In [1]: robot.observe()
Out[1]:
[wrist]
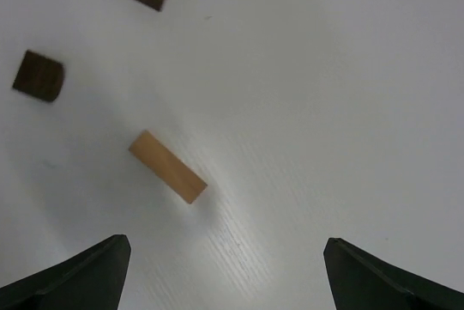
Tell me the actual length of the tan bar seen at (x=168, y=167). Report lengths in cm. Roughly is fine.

Around 8 centimetres, longest side.

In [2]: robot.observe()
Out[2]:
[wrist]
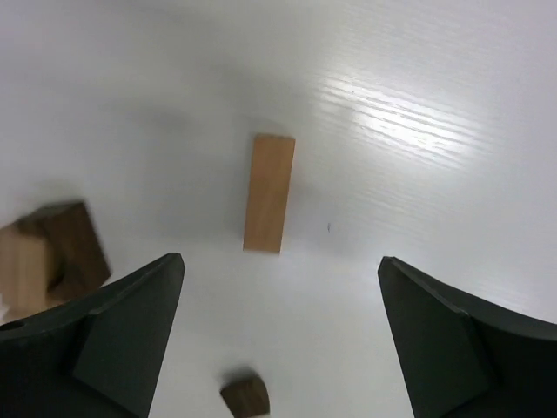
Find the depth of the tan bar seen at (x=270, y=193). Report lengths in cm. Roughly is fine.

Estimated at 21 centimetres.

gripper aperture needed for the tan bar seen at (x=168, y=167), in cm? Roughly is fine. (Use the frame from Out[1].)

Just about 2 centimetres.

